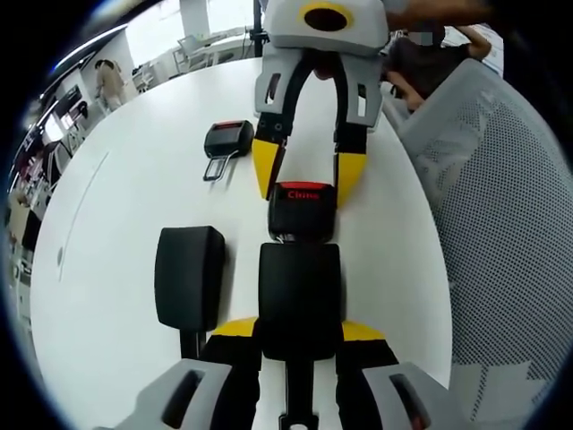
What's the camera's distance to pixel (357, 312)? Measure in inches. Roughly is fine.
approx. 5 in
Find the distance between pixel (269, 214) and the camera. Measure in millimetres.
approx. 138 mm
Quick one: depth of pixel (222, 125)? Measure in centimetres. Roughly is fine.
approx. 18 cm
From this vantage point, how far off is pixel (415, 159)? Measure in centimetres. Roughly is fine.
approx. 22 cm
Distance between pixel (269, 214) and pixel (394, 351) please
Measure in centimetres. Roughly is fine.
approx. 15 cm
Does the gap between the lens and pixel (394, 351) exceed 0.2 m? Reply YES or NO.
NO
